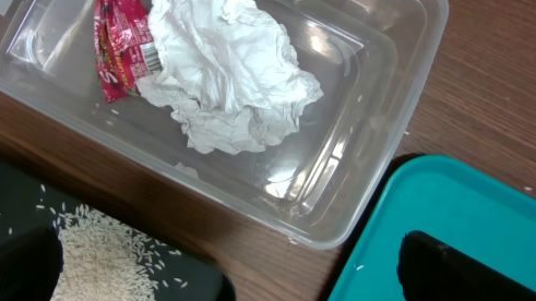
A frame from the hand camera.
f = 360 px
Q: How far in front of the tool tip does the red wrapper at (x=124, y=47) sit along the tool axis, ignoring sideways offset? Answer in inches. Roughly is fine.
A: roughly 9 inches
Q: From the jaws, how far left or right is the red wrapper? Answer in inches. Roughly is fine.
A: 4 inches left
